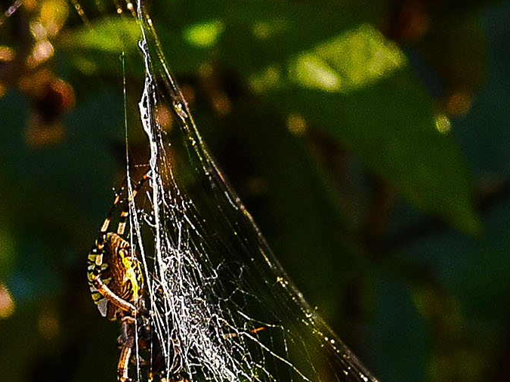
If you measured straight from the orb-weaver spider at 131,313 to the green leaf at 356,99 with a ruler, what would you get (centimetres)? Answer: About 7 centimetres
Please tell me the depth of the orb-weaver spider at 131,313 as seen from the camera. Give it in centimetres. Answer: About 37 centimetres
